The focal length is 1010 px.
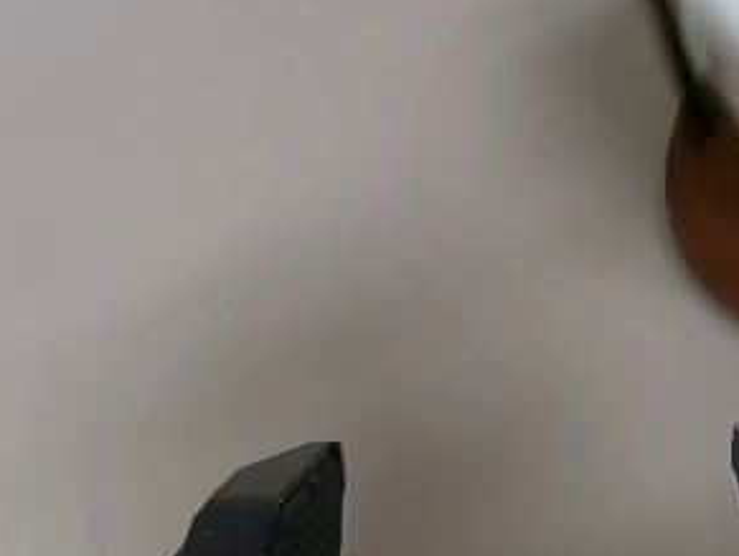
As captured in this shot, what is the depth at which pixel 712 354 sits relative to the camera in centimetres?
25.0

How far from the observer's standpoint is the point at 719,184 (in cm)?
25.7

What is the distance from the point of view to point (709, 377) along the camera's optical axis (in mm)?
248

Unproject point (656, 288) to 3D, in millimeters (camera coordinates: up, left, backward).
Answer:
(-3, -75, -260)

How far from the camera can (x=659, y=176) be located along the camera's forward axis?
10.55 inches

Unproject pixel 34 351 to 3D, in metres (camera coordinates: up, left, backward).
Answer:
(-0.026, 0.115, -0.348)

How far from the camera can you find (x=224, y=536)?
76 mm

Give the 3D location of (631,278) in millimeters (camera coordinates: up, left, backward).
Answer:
(0, -70, -264)

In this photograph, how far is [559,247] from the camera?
0.275 m

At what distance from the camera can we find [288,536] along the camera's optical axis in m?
0.078

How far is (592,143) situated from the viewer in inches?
10.96

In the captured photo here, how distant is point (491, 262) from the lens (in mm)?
282
